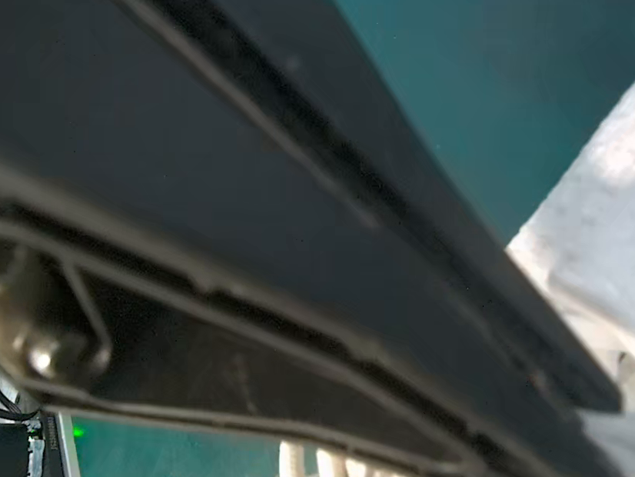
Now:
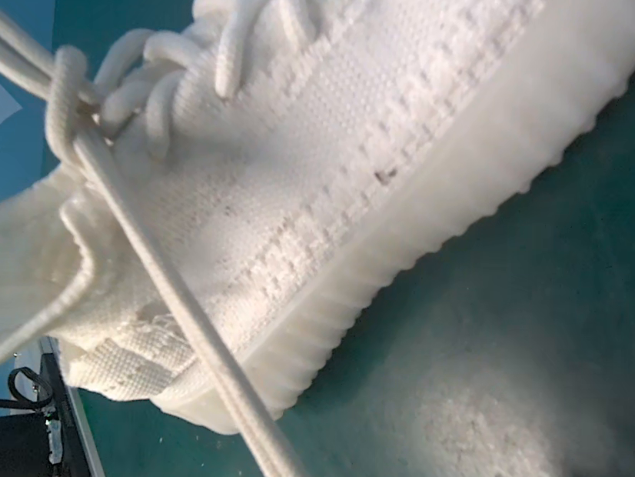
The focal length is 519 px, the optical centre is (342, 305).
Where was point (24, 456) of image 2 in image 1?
[0, 472]
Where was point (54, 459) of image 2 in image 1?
out of view
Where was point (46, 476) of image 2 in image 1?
out of view
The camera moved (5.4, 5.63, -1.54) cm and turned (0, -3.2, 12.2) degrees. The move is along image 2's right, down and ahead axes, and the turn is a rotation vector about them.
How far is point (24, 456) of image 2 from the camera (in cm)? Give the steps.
Same point in image 1: (0, 472)
Lens distortion: small, but non-square pixels can throw off triangulation
Estimated depth: about 43.5 cm
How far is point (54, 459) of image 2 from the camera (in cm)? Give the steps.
Same point in image 1: out of view, so can't triangulate
Estimated depth: about 44.3 cm
